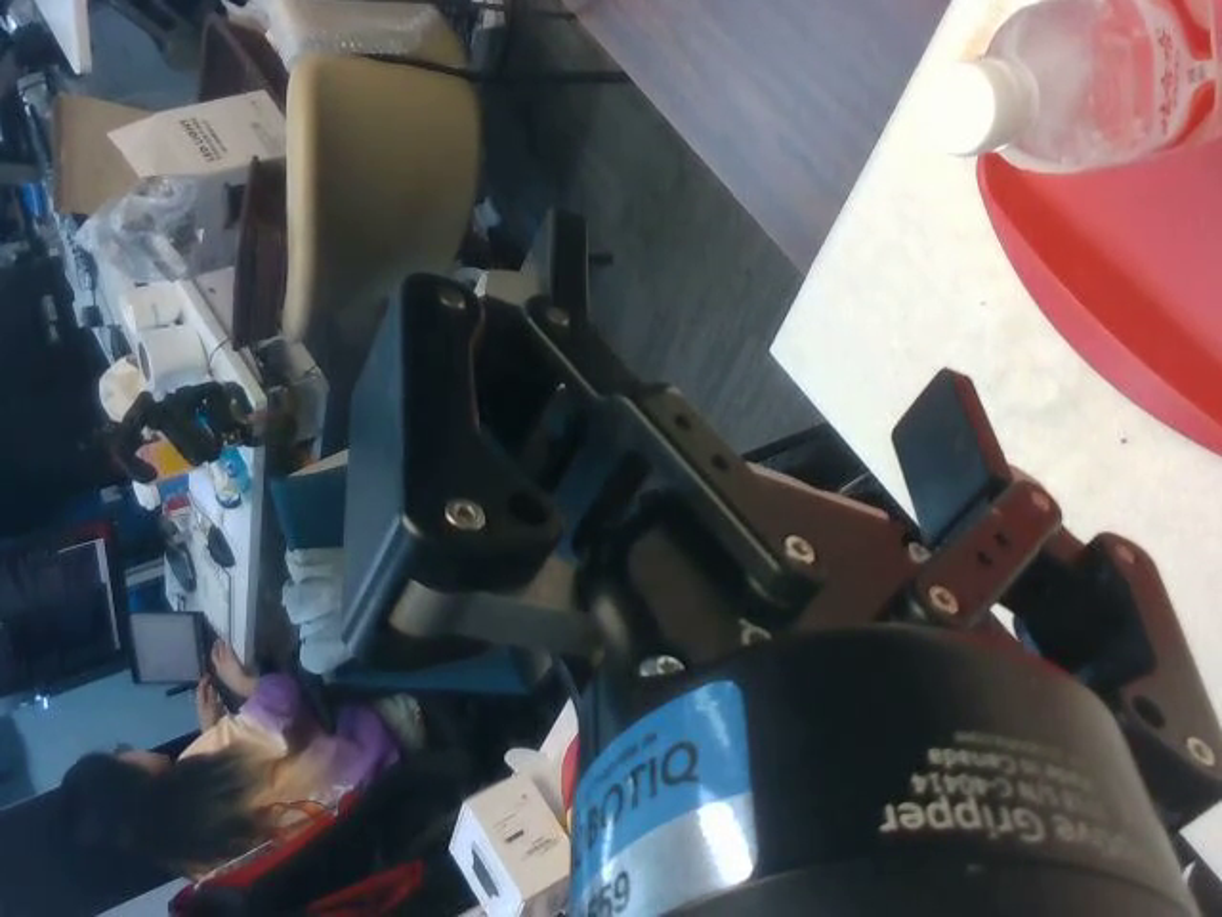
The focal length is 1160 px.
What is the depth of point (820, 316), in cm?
81.7
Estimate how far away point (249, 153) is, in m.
1.902
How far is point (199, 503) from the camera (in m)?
2.734
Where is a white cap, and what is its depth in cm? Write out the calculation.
Pixel: (986, 100)
Edges: (975, 61), (995, 148)
Size in the image = sqrt((995 - 975)**2 + (148 - 61)**2) = 89 px
True size ~ 3.0 cm
Depth = focal length * true size / size in the image = 1160 * 3.0 / 89 = 39.1 cm
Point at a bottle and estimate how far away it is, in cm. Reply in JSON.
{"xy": [1083, 85], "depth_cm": 41.1}
